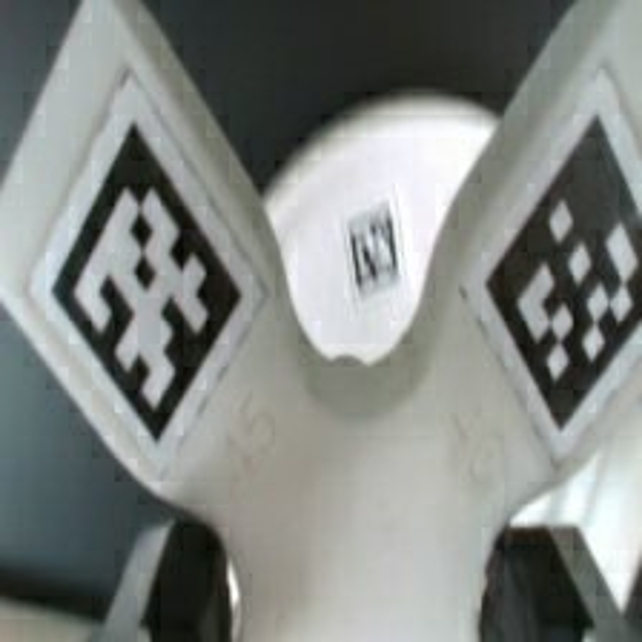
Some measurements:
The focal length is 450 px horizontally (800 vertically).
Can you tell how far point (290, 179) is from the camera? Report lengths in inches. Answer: 7.8
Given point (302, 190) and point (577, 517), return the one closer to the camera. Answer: point (302, 190)
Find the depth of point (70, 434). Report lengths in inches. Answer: 8.9
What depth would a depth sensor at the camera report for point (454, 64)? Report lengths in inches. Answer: 7.8
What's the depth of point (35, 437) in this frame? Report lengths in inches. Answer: 8.9
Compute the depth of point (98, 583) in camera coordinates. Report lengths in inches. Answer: 9.7
